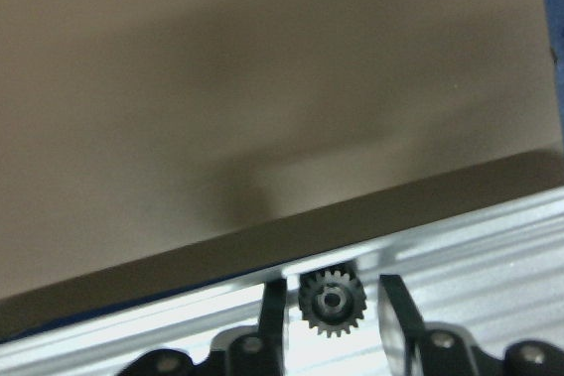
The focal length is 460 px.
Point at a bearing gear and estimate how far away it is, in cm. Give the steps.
Position in the image: (331, 292)
Edge pixels: (324, 270), (340, 333)
Size in pixels = √((340 - 324)² + (333 - 270)²) = 65 px
Physical size ≈ 2.1 cm
Depth = focal length × physical size / size in pixels = 460 × 2.1 / 65 = 14.9 cm
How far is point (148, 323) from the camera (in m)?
0.16
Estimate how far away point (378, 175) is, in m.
0.16
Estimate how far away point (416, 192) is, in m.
0.16
